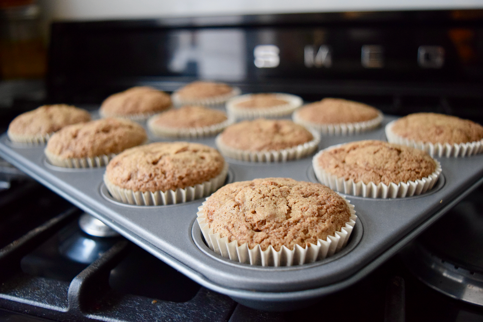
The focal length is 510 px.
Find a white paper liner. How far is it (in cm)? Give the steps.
Position in the image: (270, 251)
Endpoints: (208, 245), (346, 244)
Size in pixels = √((346 - 208)² + (245 - 244)²) = 138 px
Real size ≈ 5.9 cm
Distance from the camera = focal length · real size / size in pixels = 510 · 5.9 / 138 = 21.8 cm
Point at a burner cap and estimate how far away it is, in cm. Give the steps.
Position in the image: (96, 227)
Endpoints: (79, 219), (117, 235)
Size in pixels = √((117 - 79)² + (235 - 219)²) = 41 px
Real size ≈ 2.6 cm
Distance from the camera = focal length · real size / size in pixels = 510 · 2.6 / 41 = 32.3 cm
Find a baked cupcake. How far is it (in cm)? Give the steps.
Position in the image: (276, 221)
Endpoints: (197, 220), (354, 222)
Size in pixels = √((354 - 197)² + (222 - 220)²) = 157 px
Real size ≈ 7.2 cm
Distance from the camera = focal length · real size / size in pixels = 510 · 7.2 / 157 = 23.4 cm
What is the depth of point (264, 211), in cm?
23.4
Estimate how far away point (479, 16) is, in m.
0.393
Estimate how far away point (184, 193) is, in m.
0.279
